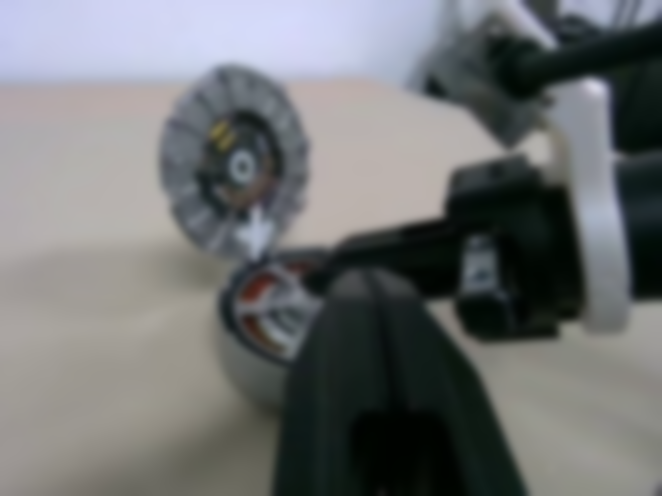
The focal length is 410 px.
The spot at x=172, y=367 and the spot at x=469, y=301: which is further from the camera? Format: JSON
{"estimate": "spot at x=172, y=367"}
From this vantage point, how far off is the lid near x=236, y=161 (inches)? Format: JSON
{"estimate_in": 7.9}
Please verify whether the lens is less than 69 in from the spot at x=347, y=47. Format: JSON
{"estimate": true}
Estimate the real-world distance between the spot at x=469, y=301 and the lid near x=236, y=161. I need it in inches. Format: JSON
{"estimate_in": 5.4}
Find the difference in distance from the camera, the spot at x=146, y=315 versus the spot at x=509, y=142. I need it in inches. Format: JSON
{"estimate_in": 3.7}
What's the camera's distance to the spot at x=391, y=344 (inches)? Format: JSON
{"estimate_in": 2.6}
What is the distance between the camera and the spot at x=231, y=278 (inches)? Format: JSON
{"estimate_in": 7.9}
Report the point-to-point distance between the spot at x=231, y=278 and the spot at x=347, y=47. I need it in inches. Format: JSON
{"estimate_in": 35.4}
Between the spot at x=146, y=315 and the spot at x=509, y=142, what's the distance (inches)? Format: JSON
{"estimate_in": 7.4}
